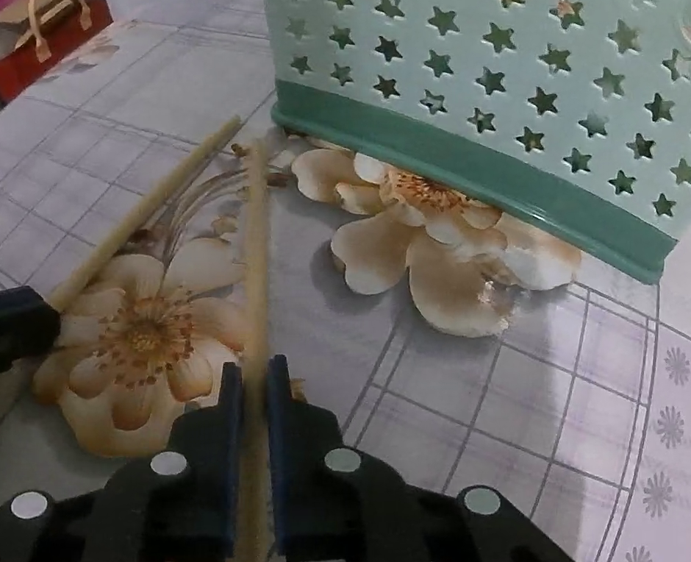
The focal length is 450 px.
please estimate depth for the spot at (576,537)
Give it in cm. It's 10.7 centimetres away.
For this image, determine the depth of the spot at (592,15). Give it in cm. 9.9 centimetres or so.
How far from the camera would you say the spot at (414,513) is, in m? Maybe 0.067 metres.
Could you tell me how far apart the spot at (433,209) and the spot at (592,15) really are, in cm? I get 9.4 centimetres.
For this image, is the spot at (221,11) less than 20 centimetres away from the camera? No
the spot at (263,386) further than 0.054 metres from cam Yes
